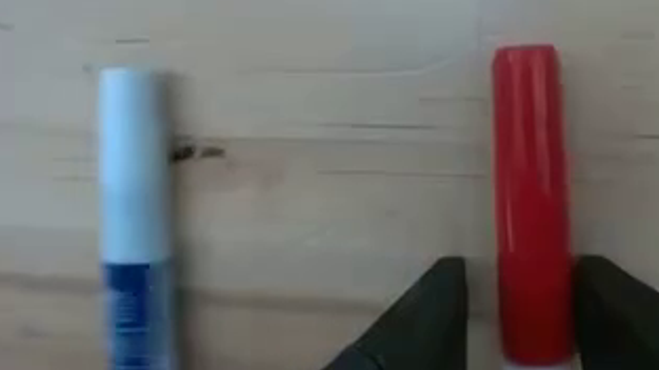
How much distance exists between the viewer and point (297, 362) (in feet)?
0.35

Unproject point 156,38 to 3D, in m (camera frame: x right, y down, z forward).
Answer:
(-0.025, -0.022, 0.107)

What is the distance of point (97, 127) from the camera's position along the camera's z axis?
112 mm

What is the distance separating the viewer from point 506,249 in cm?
9.1

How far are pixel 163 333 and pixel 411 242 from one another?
4.0 cm

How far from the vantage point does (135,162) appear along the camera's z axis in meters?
0.10

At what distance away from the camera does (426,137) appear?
0.323 ft

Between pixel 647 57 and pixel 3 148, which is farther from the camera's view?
pixel 3 148

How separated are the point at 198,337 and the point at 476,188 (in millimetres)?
49

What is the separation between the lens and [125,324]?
10.7 centimetres

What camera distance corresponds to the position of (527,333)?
0.09m

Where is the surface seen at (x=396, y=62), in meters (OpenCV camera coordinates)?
(0.010, -0.018, 0.098)

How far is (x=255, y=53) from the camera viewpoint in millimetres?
104

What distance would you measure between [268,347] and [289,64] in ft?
0.14

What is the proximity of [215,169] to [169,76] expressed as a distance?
0.01m

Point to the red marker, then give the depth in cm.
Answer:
(527,221), 8.9 cm

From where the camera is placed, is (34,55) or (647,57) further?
(34,55)
